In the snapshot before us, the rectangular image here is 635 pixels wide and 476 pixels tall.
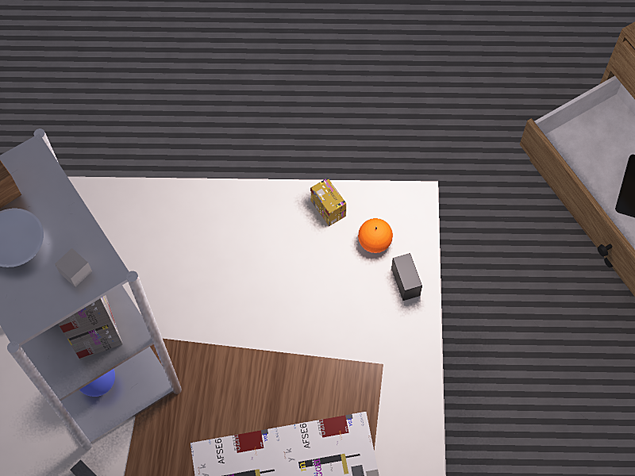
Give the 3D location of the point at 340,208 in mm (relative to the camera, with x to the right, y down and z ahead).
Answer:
(41, -52, 2097)

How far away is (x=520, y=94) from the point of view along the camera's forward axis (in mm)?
3321

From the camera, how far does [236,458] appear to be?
1.97 metres

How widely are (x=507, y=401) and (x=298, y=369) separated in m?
1.08

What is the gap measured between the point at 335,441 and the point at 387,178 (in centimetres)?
134.8

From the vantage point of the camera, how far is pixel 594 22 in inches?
134.45

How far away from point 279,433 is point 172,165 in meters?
1.40

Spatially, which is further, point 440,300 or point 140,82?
point 140,82

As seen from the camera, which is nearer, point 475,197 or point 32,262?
point 32,262

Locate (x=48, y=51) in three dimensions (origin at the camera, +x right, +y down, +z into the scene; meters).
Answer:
(-0.763, -0.528, 3.385)

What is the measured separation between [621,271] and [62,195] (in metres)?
1.46

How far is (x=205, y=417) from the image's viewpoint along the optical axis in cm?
199.5

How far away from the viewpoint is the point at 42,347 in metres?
1.77

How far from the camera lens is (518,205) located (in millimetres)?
3185

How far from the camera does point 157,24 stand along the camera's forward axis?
341.9cm

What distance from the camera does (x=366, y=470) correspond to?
6.421 ft

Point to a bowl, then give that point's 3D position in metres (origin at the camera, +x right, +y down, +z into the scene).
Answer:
[19, 236], at (-0.390, -0.002, 1.561)

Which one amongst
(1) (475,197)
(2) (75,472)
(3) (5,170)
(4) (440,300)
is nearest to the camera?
(3) (5,170)

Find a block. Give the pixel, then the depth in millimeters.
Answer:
(73, 267), 1515 millimeters
